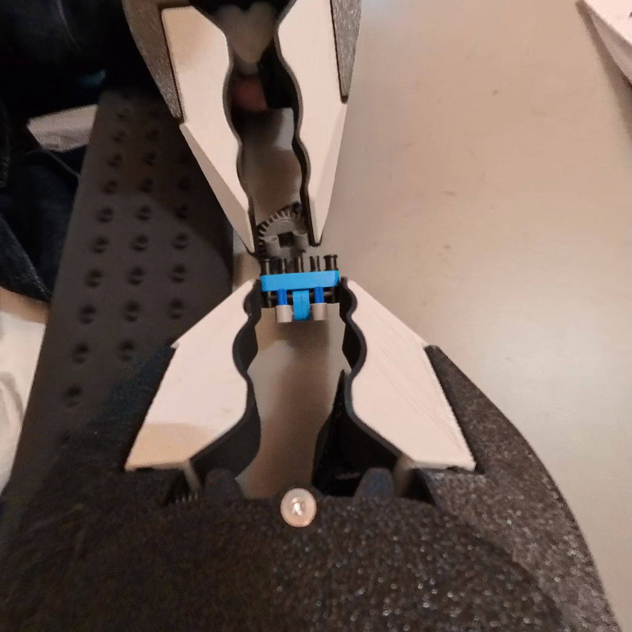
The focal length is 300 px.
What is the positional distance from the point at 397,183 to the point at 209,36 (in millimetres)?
126

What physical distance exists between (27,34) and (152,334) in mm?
258

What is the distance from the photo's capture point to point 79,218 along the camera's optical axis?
178 mm

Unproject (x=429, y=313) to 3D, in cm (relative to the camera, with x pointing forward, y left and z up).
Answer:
(17.0, -6.1, 0.2)

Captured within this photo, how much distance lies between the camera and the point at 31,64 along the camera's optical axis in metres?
0.231

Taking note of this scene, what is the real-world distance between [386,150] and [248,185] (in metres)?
0.097

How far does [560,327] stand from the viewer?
0.530 feet

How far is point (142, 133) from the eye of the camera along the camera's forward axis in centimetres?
20.0

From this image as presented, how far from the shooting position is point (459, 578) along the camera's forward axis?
4.5 cm

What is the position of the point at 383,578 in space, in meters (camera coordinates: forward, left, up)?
(0.045, -0.010, -0.038)

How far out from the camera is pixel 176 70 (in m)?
0.124

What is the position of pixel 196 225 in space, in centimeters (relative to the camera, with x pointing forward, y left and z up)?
(17.8, 7.2, 5.4)

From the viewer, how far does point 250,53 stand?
0.148 metres

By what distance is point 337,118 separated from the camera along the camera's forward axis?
139mm

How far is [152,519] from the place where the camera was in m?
0.049

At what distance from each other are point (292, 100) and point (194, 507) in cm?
16.5

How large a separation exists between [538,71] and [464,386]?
0.256 metres

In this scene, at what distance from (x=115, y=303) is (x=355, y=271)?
135mm
